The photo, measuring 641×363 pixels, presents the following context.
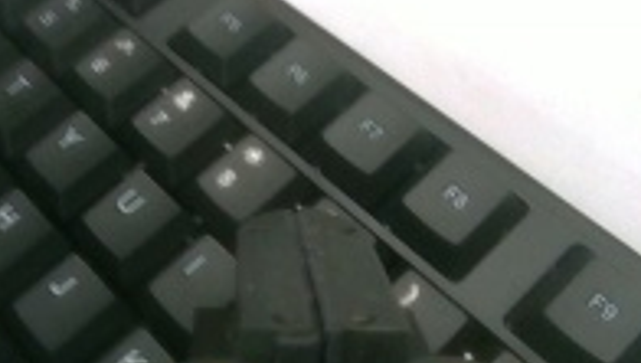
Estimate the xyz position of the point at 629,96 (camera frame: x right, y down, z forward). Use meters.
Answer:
(0.065, -0.018, 0.162)

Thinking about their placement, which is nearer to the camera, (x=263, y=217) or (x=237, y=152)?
(x=263, y=217)

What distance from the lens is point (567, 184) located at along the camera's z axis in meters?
0.15

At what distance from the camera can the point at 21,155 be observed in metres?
0.13

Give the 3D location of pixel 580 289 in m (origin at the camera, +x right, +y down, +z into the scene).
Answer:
(0.040, 0.017, 0.115)

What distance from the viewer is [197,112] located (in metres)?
0.13

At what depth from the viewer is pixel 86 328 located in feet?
0.37

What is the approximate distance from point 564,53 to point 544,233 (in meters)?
0.06

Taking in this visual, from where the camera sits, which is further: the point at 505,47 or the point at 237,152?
the point at 505,47

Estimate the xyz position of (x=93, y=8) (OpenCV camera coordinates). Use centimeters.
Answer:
(-4.8, -3.6, 14.7)

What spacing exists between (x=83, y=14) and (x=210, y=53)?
0.099 feet

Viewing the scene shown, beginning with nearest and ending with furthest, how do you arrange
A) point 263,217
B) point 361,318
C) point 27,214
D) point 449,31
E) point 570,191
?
point 361,318 < point 263,217 < point 27,214 < point 570,191 < point 449,31

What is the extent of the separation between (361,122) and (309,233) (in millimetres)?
42

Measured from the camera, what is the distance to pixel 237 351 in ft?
0.24

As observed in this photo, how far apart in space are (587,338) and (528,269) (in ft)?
0.05

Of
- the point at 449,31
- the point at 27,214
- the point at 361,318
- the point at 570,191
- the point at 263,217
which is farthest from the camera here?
the point at 449,31

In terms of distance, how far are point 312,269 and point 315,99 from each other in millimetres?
56

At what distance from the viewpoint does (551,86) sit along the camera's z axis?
16.4 cm

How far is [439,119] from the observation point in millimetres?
133

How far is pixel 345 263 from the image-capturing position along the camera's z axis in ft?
0.28

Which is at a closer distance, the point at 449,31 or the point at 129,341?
the point at 129,341

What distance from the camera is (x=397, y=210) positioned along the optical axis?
4.85 inches
